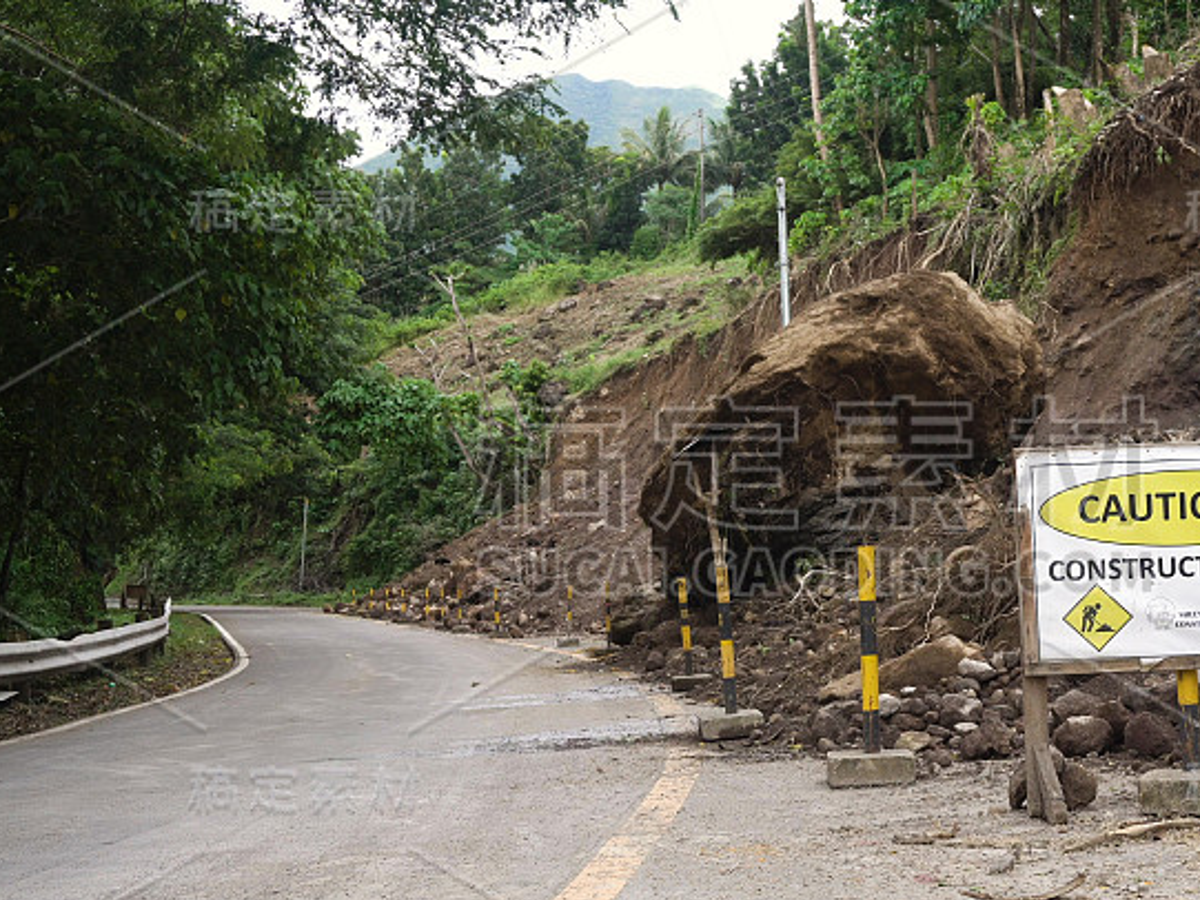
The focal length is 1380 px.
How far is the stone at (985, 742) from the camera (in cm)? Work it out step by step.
Opposite edges: (957, 741), (1012, 741)
Real span ≈ 30.8 cm
Span in pixels = 1012 - 957 = 55 px
Distance from the camera = focal length · real span / span in pixels = 1380 · 30.8 / 55 = 772.8 cm
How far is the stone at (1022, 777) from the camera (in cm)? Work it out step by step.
Opposite edges: (1007, 786), (1070, 761)
Real span ≈ 30.6 cm
Span in pixels = √((1070 - 1007)² + (786 - 761)²) = 68 px
Distance from the camera = focal length · real span / span in pixels = 1380 · 30.6 / 68 = 621.0 cm
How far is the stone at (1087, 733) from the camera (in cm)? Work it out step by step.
Opposite edges: (1053, 735), (1113, 735)
Real span ≈ 32.4 cm
Span in pixels = 1113 - 1053 = 60 px
Distance from the camera = focal length · real span / span in pixels = 1380 · 32.4 / 60 = 745.2 cm
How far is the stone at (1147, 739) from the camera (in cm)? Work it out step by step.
Opposite edges: (1122, 735), (1179, 735)
Real span ≈ 30.7 cm
Span in pixels = 1179 - 1122 = 57 px
Distance from the camera = focal length · real span / span in pixels = 1380 · 30.7 / 57 = 743.3 cm
